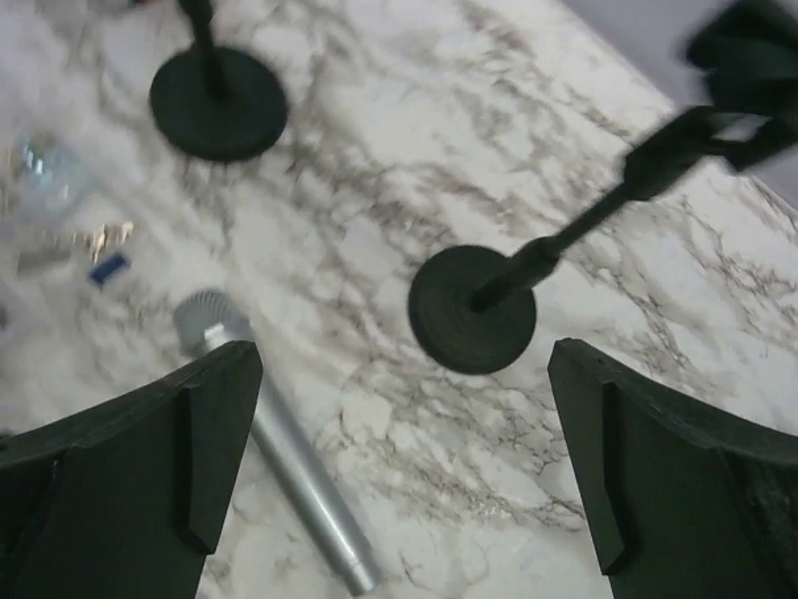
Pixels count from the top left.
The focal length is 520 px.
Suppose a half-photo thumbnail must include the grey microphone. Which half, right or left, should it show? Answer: left
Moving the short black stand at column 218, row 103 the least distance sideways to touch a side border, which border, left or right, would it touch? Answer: left
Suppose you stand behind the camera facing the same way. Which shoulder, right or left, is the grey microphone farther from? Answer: right
